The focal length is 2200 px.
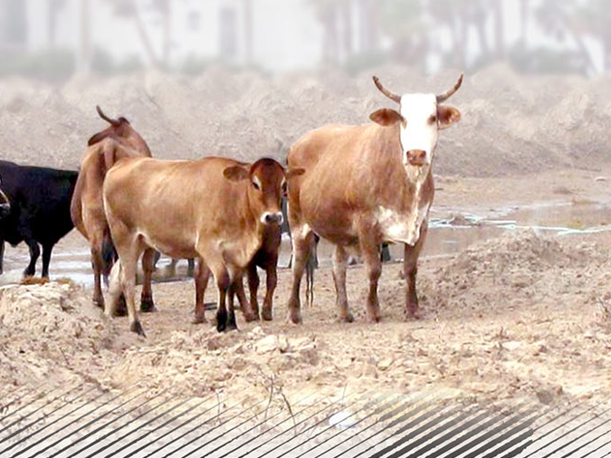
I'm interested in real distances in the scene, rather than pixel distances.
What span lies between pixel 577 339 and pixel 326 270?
25.6 ft

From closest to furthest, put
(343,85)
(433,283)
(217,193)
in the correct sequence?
(217,193), (433,283), (343,85)

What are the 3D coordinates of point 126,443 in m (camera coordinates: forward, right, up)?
(9.72, -0.78, -0.93)

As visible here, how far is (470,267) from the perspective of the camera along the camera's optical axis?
665 inches

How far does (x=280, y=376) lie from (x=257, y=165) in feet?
9.80

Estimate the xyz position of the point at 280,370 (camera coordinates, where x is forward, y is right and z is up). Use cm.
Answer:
(1123, -13, -72)

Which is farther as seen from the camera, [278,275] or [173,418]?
[278,275]

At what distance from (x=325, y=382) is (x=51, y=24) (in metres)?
14.3

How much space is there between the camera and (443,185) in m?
34.9

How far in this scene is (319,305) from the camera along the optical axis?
53.7 ft

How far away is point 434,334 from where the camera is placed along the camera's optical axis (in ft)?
43.7

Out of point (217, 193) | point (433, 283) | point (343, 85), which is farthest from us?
point (343, 85)

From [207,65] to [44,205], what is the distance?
45.2ft

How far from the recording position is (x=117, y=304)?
50.5 feet

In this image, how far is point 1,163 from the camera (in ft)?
58.1

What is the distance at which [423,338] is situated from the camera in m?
13.0

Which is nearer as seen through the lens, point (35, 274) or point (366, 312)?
point (366, 312)

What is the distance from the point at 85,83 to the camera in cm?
2925

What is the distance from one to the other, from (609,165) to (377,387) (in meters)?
33.2

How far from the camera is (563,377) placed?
36.6 feet

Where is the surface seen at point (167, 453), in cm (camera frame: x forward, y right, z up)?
(947, -59, -95)

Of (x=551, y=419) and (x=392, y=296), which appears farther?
(x=392, y=296)

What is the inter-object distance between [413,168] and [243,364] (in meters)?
3.67
